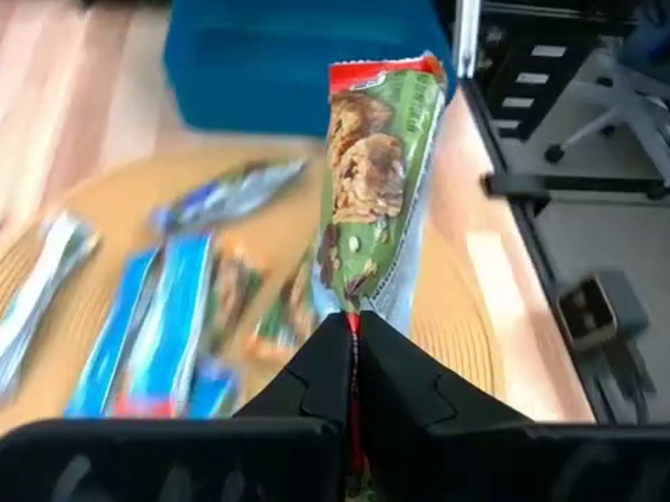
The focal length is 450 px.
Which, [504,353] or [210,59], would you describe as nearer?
[504,353]

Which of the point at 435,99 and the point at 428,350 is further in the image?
the point at 428,350

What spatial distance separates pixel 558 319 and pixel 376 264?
0.30 meters

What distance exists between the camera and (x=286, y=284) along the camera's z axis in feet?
1.08

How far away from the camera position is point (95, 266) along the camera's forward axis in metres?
0.32

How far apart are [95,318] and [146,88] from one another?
0.24 m

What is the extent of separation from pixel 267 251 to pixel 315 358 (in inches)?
10.80

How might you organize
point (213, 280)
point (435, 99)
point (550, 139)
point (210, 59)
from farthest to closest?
point (550, 139) → point (210, 59) → point (213, 280) → point (435, 99)

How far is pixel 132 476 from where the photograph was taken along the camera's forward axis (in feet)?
0.11

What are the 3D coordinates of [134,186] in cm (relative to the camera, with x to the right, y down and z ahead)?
(-16.6, -5.3, 36.8)

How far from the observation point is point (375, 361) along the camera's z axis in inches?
3.17

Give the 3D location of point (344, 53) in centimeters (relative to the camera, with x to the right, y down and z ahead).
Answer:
(1.0, -22.1, 50.9)

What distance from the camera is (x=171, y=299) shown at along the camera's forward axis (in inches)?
11.32

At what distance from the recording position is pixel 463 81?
1.696 feet

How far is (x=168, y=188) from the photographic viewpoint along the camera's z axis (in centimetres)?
37.4

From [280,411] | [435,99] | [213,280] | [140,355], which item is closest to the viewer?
[280,411]

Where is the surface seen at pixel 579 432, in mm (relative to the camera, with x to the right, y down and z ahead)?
(19, 14, 36)

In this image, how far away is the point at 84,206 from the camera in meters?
0.35

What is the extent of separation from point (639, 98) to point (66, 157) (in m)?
2.19

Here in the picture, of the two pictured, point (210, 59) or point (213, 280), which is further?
point (210, 59)

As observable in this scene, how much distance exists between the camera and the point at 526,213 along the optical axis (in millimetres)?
420

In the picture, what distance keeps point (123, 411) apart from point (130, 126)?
0.27 meters

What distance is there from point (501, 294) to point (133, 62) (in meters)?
0.41
